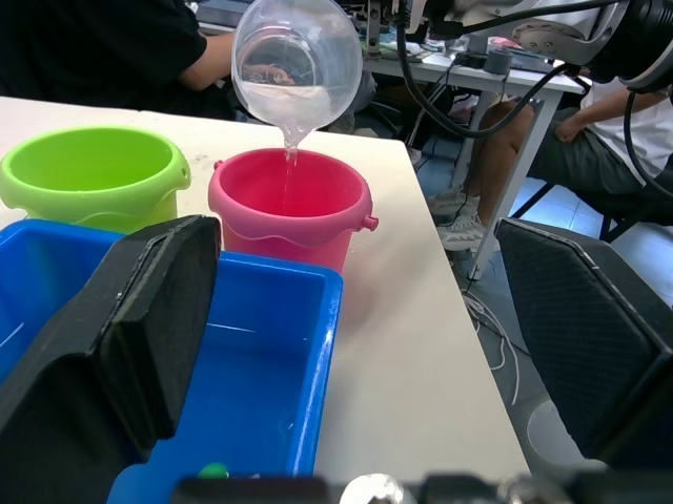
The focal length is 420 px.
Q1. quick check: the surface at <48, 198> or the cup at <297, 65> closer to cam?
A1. the surface at <48, 198>

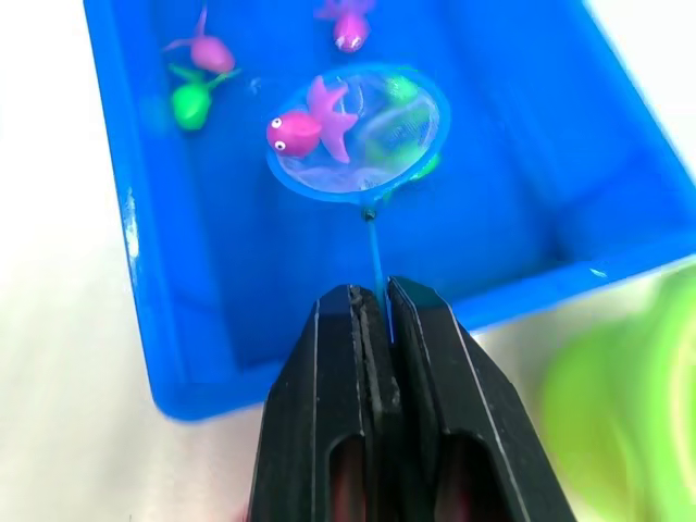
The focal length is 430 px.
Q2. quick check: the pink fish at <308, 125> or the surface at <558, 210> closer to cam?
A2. the pink fish at <308, 125>

